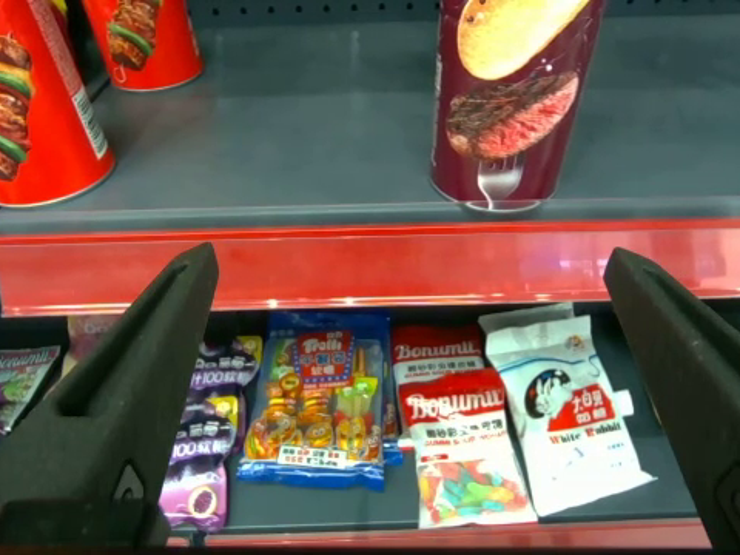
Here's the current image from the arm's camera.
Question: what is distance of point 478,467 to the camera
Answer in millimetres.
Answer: 550 millimetres

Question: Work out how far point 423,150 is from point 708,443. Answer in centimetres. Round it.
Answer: 23 centimetres

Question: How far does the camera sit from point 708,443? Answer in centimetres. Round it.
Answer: 8 centimetres

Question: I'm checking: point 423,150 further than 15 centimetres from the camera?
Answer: yes

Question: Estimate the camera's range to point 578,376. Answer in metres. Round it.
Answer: 0.60 metres

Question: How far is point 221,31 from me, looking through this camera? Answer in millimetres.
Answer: 454 millimetres

